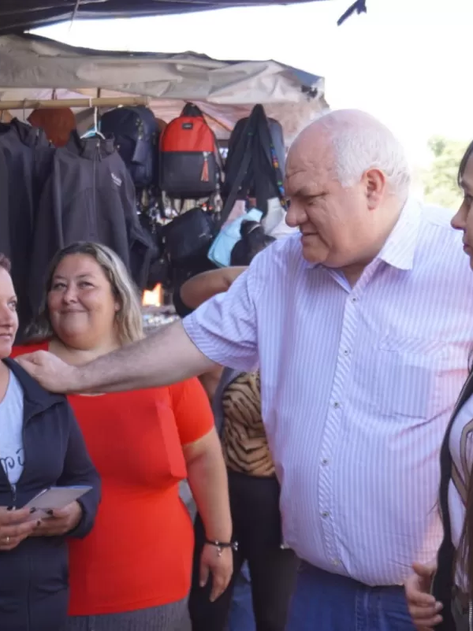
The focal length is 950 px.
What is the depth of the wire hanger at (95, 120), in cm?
527.7
